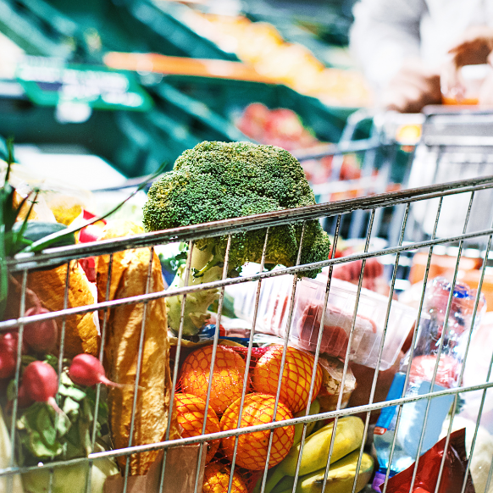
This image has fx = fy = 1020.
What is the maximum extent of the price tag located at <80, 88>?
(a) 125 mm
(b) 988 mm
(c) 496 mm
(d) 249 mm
d
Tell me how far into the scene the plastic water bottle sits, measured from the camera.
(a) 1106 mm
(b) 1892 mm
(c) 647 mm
a
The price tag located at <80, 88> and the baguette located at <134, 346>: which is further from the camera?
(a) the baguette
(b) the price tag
b
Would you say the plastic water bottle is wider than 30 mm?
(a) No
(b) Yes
b
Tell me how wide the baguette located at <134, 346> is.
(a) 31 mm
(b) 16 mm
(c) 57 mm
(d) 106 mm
c
